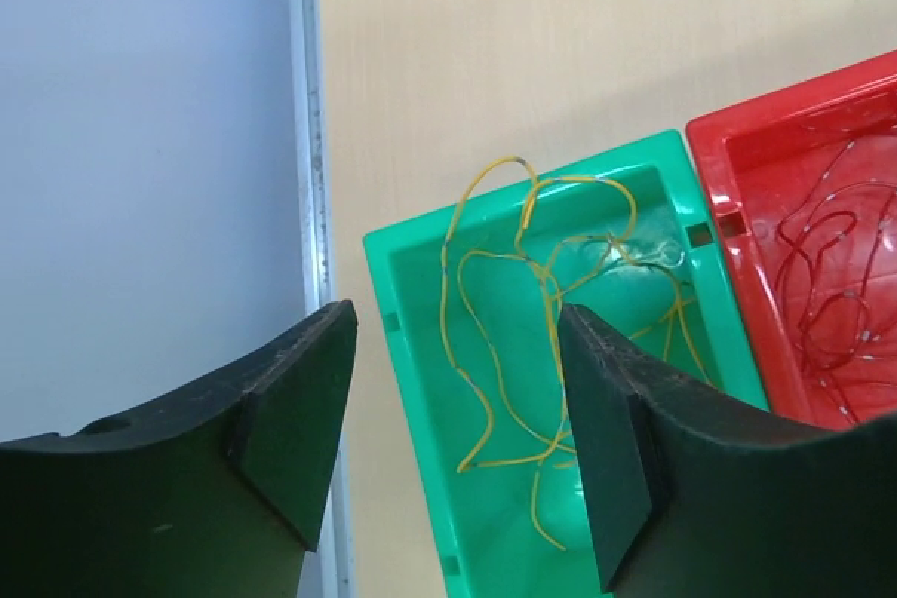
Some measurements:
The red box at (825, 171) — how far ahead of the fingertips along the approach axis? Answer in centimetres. 9 centimetres
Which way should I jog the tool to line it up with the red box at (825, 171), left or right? right
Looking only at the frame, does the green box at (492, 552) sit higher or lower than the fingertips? lower
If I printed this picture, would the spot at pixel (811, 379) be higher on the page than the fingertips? no
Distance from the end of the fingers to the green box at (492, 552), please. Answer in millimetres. 125 millimetres
